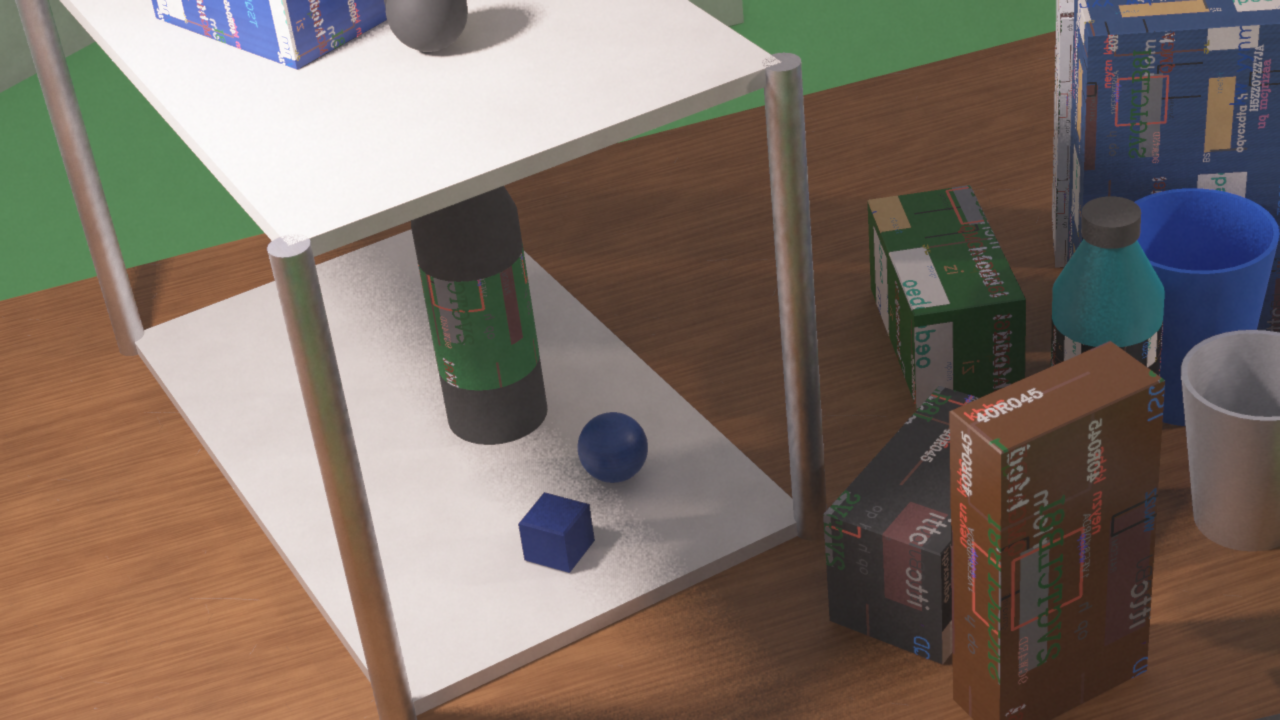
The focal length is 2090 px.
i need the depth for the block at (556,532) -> Approx. 43.6 in.
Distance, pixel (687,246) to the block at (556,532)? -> Approx. 13.3 in.
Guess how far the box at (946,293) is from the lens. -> Approx. 47.2 in.
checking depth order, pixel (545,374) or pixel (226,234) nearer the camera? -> Pixel (545,374).
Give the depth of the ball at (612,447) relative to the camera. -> Approx. 45.5 in.
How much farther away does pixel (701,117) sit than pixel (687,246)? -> Approx. 62.6 in.
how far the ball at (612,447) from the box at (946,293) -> Approx. 8.5 in.
